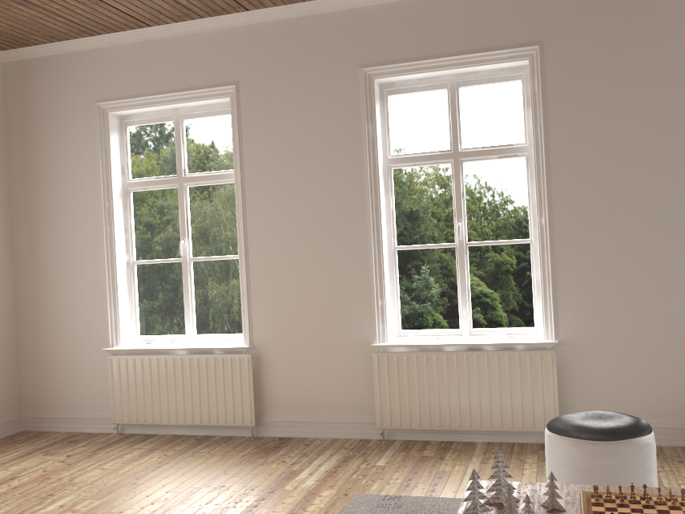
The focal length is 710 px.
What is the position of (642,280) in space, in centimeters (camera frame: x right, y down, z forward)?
(189, 15, 445)

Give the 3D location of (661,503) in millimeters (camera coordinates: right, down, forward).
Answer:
(1163, 900, 2577)

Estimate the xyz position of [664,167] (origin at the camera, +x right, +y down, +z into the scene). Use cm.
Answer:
(201, -56, 440)

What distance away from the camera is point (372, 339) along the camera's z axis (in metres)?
4.99

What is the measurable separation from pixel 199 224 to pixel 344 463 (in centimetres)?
224

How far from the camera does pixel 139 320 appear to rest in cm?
578

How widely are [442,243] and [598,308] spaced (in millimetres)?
1140

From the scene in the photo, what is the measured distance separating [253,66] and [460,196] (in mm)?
1784

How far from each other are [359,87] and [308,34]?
0.55m

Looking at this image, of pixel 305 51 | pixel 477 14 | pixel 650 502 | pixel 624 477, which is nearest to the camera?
pixel 650 502

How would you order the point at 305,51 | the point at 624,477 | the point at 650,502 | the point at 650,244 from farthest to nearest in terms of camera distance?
the point at 305,51
the point at 650,244
the point at 624,477
the point at 650,502

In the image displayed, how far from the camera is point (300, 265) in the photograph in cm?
513

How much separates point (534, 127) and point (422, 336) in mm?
1626

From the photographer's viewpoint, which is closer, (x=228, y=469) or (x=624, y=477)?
(x=624, y=477)

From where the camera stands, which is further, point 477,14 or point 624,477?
point 477,14

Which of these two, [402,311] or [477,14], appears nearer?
[477,14]

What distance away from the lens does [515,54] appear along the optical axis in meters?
4.66

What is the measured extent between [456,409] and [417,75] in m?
2.30

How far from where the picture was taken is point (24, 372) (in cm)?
587

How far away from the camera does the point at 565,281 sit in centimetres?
459

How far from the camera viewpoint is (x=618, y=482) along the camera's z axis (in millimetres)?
3230

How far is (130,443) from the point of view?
526cm

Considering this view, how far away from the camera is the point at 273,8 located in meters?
5.07
